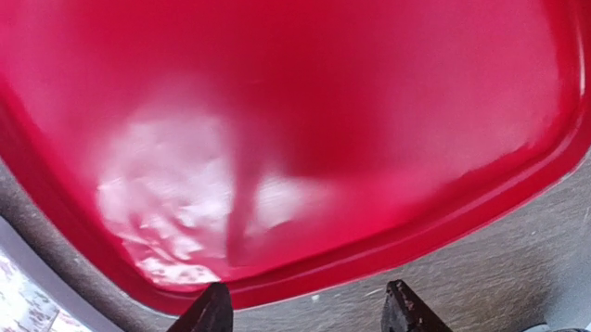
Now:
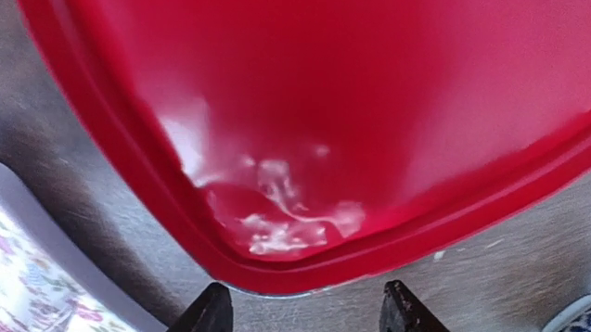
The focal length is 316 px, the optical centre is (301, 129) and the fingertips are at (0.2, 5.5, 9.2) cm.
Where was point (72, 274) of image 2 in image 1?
[47, 292]
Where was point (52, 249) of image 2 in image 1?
[35, 276]
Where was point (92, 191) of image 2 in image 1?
[54, 235]
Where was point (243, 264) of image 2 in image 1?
[162, 292]
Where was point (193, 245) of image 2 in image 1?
[122, 279]
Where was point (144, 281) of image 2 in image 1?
[100, 297]
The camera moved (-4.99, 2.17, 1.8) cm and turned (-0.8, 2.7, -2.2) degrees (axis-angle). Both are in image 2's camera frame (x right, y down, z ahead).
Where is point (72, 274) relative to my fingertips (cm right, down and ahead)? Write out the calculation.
Same point in image 1: (47, 292)
Lens distortion: too large to triangulate
Depth by eye: about 7.6 cm
Right of the camera: about -7.4 cm
Down from the camera: about 4.7 cm
From the fingertips = (right, down, depth) - fingertips = (-7.4, 4.7, 7.6) - (0.2, 5.5, 9.2) = (-7.6, -0.8, -1.6) cm
Between the fingers? no
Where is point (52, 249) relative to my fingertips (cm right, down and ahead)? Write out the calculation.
Same point in image 1: (35, 276)
Lens distortion: too large to triangulate
Depth by eye: about 7.4 cm
Right of the camera: about -8.0 cm
Down from the camera: about 3.8 cm
From the fingertips = (right, down, depth) - fingertips = (-8.0, 3.8, 7.4) - (0.2, 5.5, 9.2) = (-8.2, -1.7, -1.8) cm
Between the fingers? no
